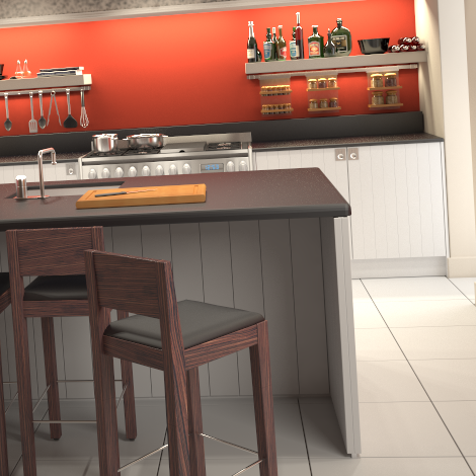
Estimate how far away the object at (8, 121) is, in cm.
765.3
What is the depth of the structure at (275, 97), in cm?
730.8
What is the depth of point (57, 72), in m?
7.40
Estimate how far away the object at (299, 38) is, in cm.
712.3
